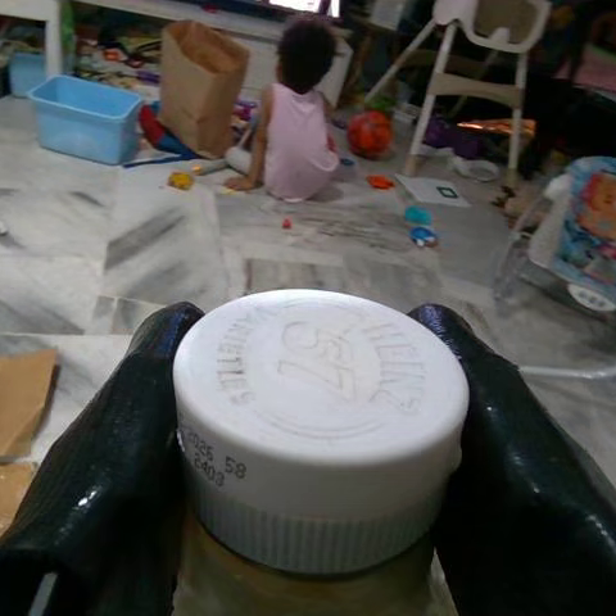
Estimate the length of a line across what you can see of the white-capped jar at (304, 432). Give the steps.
Physical size ~ 3.4 cm
Opposite edges: (177, 432), (461, 432)
Apparent size = 461 - 177 = 284 px
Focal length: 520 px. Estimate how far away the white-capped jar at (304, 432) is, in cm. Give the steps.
Depth = focal length * physical size / apparent size = 520 * 3.4 / 284 = 6.2 cm
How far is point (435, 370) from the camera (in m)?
0.065
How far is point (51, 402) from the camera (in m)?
0.977
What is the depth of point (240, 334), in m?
0.070
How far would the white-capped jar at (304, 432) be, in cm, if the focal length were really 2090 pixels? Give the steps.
Depth = focal length * physical size / apparent size = 2090 * 3.4 / 284 = 25.0 cm
